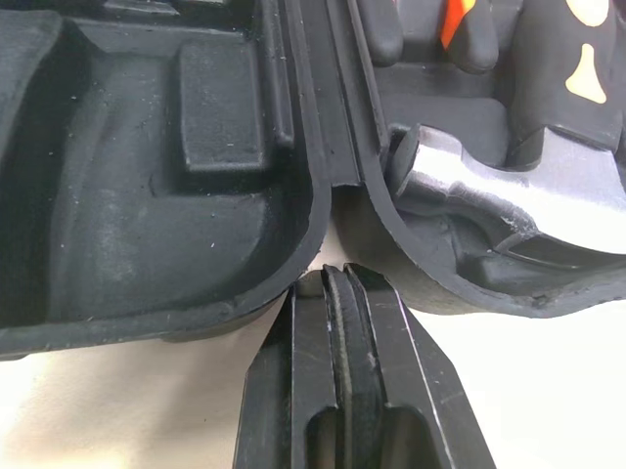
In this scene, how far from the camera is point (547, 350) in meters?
0.112

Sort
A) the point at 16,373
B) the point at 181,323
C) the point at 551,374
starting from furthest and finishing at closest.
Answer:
the point at 551,374
the point at 16,373
the point at 181,323

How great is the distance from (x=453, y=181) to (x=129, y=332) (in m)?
0.085

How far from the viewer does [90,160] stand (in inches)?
4.00

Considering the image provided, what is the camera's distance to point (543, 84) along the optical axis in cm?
11.7

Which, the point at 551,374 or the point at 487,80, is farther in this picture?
the point at 487,80

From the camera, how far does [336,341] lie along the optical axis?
0.220ft

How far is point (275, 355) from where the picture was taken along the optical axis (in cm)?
6.6

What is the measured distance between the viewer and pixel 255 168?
0.327ft

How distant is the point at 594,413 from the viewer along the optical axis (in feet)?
0.352

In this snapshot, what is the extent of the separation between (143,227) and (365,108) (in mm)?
66

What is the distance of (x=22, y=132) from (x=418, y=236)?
0.101m

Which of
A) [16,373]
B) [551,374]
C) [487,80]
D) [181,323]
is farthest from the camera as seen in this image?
[487,80]

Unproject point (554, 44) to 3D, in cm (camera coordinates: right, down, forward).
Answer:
(7.7, -6.2, 12.1)

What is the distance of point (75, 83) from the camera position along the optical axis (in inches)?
4.06

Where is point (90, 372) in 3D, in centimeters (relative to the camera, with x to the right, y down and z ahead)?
(-5.2, 3.2, 8.9)

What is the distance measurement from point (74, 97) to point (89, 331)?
0.233ft

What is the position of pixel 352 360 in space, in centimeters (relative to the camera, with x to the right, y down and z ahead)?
(0.6, 2.0, 6.3)

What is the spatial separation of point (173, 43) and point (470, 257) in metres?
0.113

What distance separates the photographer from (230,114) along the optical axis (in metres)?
0.101

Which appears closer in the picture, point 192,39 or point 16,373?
point 16,373

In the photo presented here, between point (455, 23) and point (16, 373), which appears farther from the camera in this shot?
point (455, 23)
